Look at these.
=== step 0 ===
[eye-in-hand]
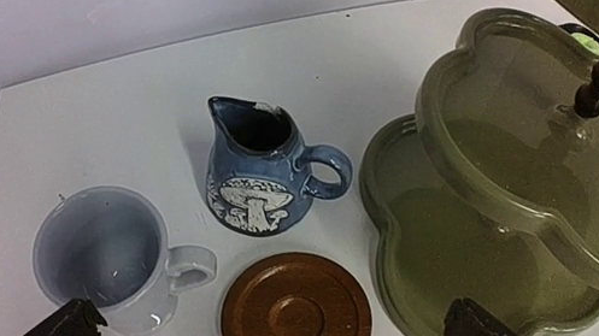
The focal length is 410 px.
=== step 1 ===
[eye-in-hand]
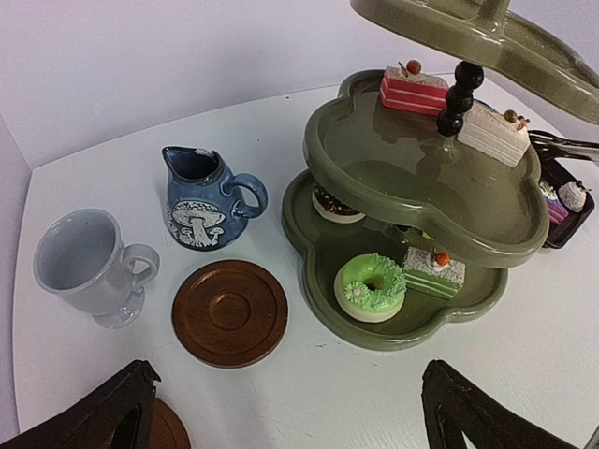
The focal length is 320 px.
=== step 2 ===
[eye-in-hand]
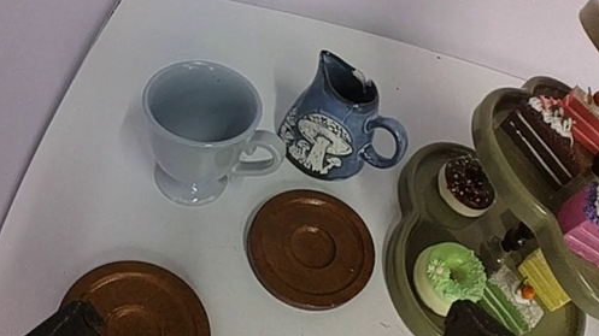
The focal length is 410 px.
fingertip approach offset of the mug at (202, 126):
24.3 centimeters
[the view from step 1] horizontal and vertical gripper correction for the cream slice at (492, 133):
18.0 centimeters to the right; 5.5 centimeters up
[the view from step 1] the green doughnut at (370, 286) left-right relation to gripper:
Right
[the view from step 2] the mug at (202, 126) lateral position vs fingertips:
6.0 centimeters to the left
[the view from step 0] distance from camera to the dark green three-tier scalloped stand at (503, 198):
18.7 centimeters
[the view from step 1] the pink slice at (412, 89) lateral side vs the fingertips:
Right
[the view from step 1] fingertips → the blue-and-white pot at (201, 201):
23.2 centimeters
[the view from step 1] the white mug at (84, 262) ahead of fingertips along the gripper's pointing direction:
15.5 centimeters
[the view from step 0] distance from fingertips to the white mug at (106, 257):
22.0 centimeters
